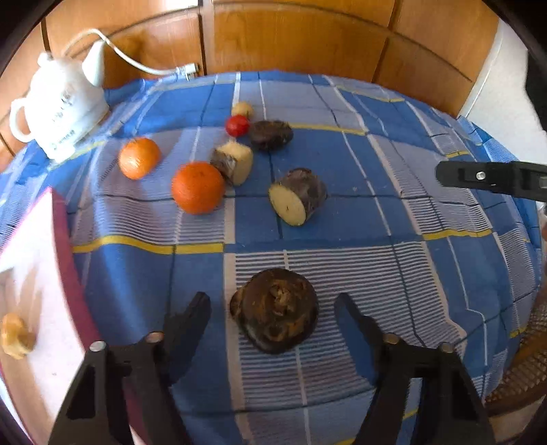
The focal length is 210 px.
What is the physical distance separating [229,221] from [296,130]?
0.140 m

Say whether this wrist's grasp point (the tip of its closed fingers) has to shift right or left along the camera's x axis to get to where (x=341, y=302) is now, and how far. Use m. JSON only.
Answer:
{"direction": "right", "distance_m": 0.035}

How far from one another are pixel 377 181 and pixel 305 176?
10.0 cm

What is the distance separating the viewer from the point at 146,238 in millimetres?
134

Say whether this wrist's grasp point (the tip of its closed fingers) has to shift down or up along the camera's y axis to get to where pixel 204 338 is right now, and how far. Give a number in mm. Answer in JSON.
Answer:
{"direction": "down", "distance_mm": 24}

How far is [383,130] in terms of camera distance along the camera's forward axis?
0.783 feet

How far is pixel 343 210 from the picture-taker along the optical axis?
16.6 centimetres

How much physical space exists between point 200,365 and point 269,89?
1.142 feet

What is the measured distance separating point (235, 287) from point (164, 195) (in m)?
0.100

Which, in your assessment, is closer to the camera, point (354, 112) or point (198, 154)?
point (198, 154)

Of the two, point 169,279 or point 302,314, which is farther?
point 169,279

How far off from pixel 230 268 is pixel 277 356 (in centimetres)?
6.4

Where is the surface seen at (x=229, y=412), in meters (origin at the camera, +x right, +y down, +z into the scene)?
(-0.024, 0.098, 0.087)

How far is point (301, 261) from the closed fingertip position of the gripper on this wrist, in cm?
3.0

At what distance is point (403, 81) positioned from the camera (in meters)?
0.334

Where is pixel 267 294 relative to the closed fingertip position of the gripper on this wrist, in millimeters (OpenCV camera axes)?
(-2, -7, -26)

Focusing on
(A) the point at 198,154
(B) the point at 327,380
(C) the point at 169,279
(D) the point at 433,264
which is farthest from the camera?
(A) the point at 198,154

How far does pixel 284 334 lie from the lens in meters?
0.098

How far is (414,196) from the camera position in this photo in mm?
184

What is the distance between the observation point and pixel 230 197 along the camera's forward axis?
163 millimetres

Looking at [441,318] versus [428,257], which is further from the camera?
[428,257]

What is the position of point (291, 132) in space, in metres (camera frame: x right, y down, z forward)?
(0.019, -0.104, 0.186)

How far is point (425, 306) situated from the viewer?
12.8 centimetres

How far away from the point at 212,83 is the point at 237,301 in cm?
34.9

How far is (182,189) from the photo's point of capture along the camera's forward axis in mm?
128

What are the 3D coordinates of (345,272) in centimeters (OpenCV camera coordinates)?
(5.1, 2.3, 14.0)

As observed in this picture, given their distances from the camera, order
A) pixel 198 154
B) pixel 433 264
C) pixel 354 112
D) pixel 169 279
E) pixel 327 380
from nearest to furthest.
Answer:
1. pixel 327 380
2. pixel 169 279
3. pixel 433 264
4. pixel 198 154
5. pixel 354 112
